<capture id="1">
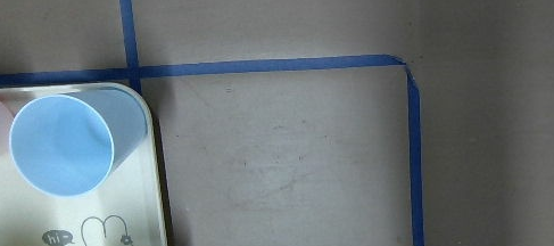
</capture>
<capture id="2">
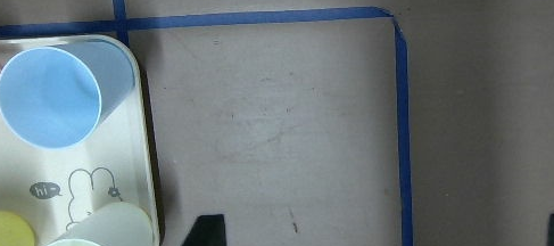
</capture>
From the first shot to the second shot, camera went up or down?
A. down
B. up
A
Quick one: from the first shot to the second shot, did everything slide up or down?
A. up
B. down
A
